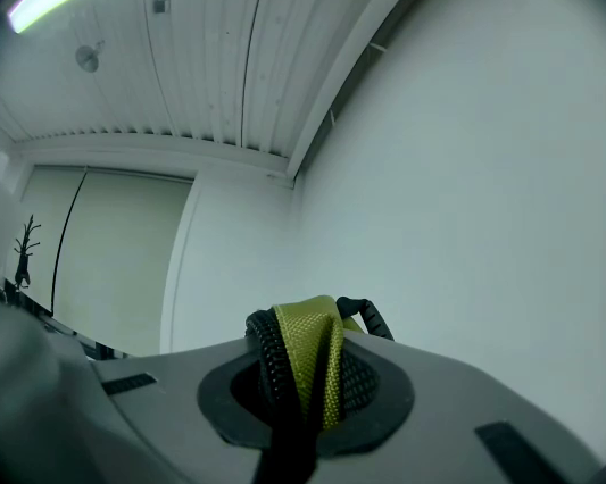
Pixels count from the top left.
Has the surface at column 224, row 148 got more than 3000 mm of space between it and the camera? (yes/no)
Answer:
no
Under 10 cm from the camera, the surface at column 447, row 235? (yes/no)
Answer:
no
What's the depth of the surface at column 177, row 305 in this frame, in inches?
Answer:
46.6
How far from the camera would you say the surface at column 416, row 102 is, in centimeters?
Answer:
36.7
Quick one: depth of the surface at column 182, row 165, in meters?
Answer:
1.431
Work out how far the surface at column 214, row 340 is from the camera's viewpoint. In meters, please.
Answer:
1.194
